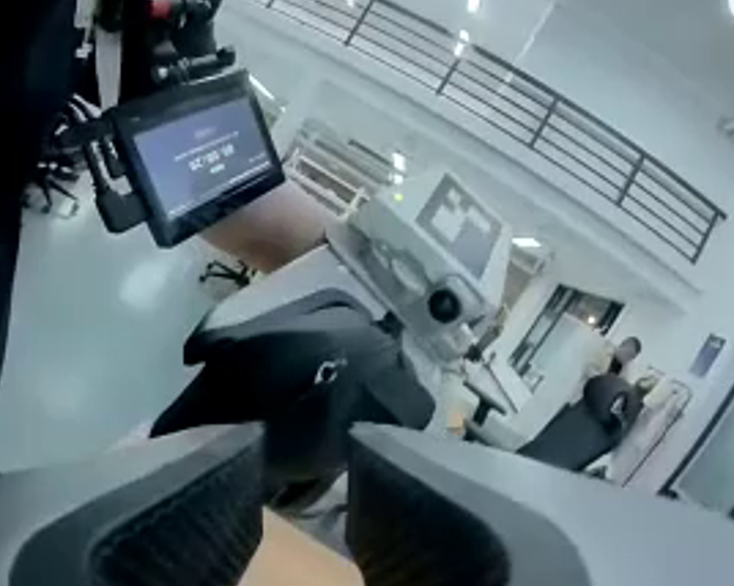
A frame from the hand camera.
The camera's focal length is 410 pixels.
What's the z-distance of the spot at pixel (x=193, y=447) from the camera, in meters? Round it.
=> 0.09 meters
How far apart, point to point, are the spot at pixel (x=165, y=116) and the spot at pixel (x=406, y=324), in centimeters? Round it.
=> 17 centimeters
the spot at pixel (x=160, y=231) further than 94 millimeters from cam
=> Yes
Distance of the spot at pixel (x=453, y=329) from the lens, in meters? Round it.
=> 0.22 meters
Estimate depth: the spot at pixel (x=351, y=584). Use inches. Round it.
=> 22 inches
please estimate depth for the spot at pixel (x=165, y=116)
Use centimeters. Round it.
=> 20 centimeters
